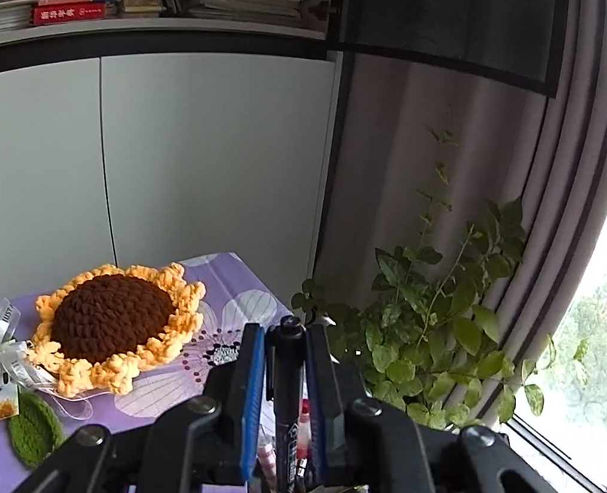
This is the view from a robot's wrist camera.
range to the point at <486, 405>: 72.8 cm.
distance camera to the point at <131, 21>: 50.1 cm.
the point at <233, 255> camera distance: 58.1 cm.
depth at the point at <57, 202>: 55.8 cm.
